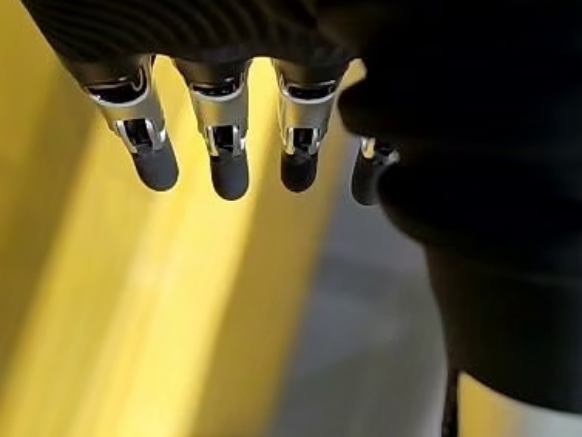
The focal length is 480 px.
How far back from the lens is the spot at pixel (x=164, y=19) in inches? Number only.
3.3
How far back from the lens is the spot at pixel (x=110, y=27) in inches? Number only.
3.6
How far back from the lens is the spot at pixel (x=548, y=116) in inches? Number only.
1.8
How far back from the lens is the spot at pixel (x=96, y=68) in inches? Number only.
4.4
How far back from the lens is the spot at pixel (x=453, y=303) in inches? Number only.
2.3
